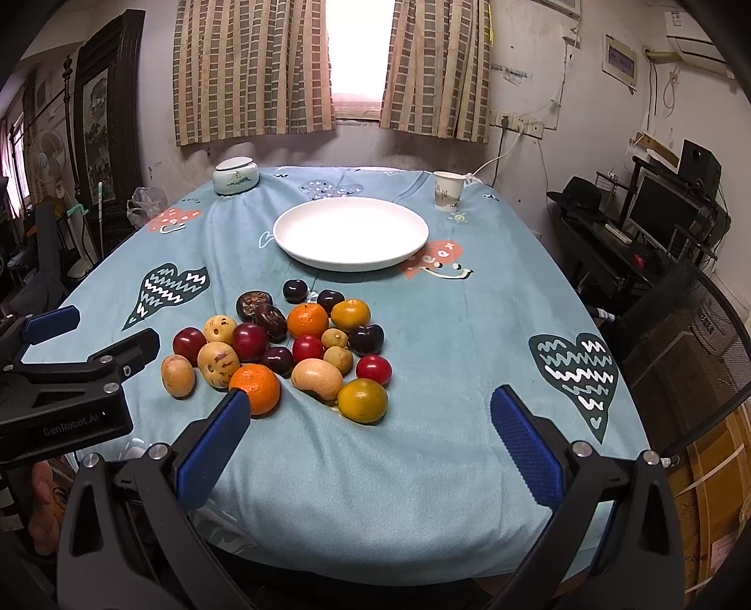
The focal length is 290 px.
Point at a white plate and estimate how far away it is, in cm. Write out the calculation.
Pixel: (334, 233)
Endpoints: (273, 234), (427, 234)
Apparent size = 427 − 273 = 154 px
Physical size ≈ 24.9 cm
Distance from the camera = focal length × physical size / apparent size = 290 × 24.9 / 154 = 46.9 cm
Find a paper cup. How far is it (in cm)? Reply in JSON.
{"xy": [449, 185], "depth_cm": 56.5}
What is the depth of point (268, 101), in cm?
96.2
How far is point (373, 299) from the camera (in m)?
0.367
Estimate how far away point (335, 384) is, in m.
0.237
